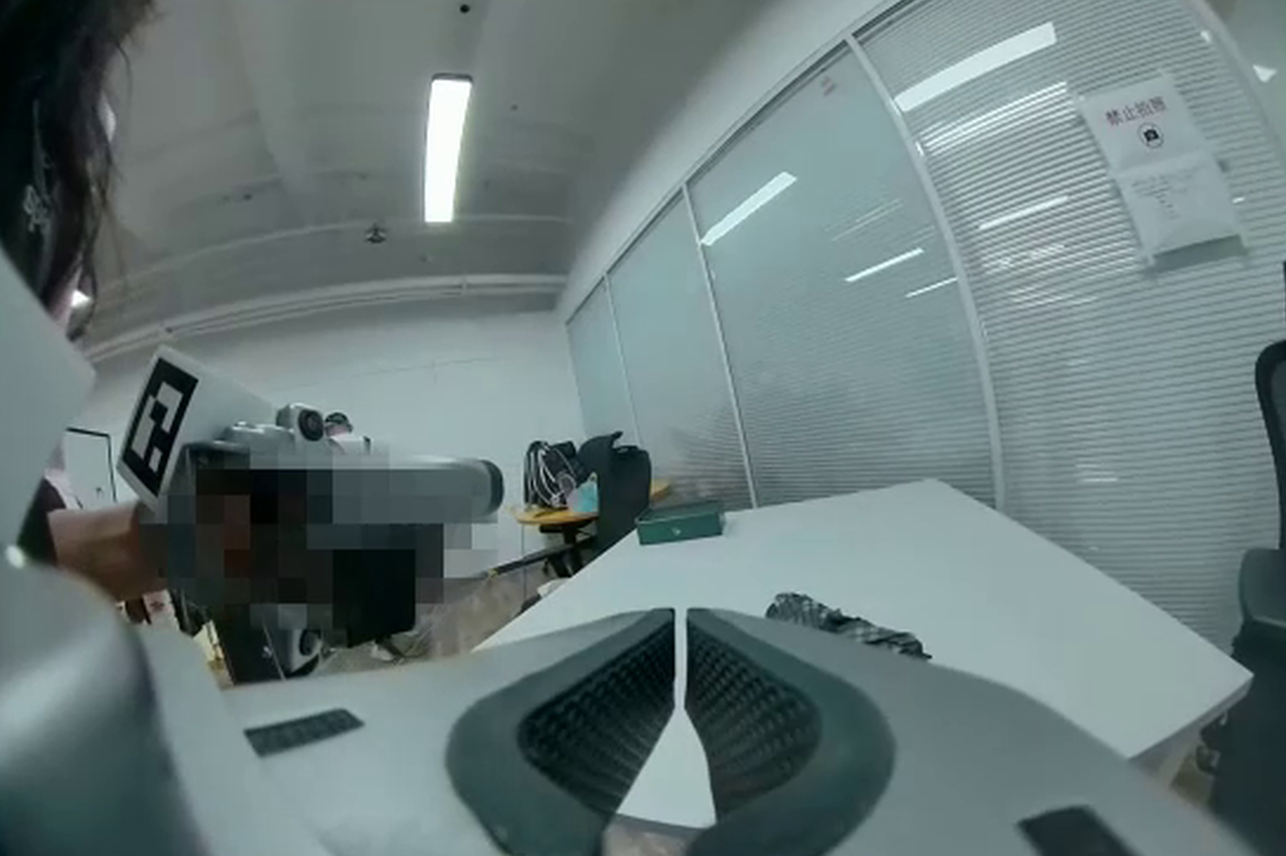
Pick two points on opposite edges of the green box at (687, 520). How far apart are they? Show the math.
Physical size ≈ 24.1 cm
Opposite edges: (637, 527), (724, 516)
Apparent size = √((724 - 637)² + (527 - 516)²) = 88 px
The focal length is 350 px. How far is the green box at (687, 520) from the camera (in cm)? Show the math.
Distance = focal length · physical size / apparent size = 350 · 24.1 / 88 = 95.9 cm
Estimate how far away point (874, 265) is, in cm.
105.1
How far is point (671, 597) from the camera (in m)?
0.627
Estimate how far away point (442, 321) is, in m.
2.660
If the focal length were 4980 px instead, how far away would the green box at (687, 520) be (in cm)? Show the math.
Distance = focal length · physical size / apparent size = 4980 · 24.1 / 88 = 1363.8 cm
